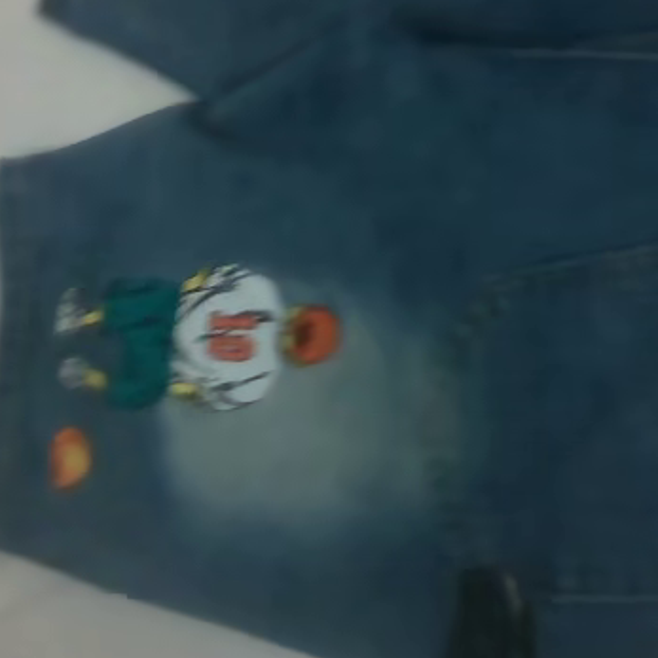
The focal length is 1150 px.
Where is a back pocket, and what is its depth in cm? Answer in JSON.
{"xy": [624, 391], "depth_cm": 38.0}
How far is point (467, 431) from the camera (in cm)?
41.1
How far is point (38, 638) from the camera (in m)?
0.522
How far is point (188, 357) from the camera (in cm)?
48.9
